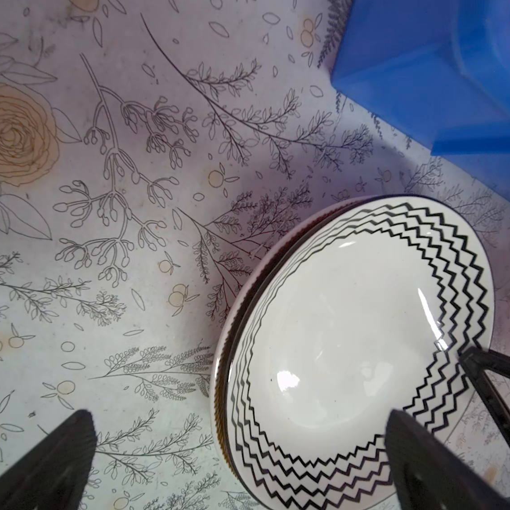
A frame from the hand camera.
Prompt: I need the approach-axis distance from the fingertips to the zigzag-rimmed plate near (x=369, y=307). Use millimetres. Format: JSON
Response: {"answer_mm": 129}

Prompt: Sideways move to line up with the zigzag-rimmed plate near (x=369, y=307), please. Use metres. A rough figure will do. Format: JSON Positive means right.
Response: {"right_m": 0.10}

